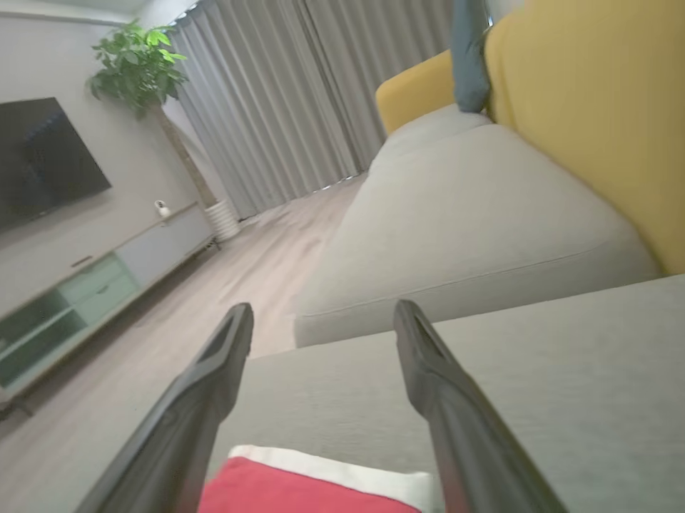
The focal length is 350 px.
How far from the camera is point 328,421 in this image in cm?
31.0

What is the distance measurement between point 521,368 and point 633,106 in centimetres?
40.9

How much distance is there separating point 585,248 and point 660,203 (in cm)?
10.0

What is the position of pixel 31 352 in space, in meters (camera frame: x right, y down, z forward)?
(-1.648, 0.504, 1.691)

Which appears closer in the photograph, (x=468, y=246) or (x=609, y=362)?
(x=609, y=362)

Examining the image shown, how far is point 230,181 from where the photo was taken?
13.416 feet

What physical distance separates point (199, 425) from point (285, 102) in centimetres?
391.3

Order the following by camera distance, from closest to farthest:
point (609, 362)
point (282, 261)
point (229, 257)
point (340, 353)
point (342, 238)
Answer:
1. point (609, 362)
2. point (340, 353)
3. point (342, 238)
4. point (282, 261)
5. point (229, 257)

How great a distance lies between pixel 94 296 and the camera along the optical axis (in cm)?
203.2

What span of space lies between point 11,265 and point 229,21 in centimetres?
284.0

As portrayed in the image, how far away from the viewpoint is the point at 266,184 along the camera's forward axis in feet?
13.212

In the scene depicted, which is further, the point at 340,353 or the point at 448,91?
the point at 448,91

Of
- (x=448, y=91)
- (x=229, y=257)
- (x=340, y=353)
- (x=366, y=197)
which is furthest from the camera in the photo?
(x=229, y=257)

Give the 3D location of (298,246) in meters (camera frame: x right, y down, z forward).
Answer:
(-0.286, -0.066, 2.280)

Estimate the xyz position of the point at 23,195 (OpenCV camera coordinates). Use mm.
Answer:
(-1975, -385, 2038)

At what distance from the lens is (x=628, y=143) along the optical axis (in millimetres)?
508

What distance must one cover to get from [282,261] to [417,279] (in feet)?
5.369

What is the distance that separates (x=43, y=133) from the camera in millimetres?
2260

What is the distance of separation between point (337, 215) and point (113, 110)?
2165mm

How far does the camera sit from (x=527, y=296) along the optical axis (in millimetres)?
492

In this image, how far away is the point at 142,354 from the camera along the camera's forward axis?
5.647ft

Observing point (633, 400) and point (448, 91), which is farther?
point (448, 91)

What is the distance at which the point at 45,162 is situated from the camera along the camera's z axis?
2222mm
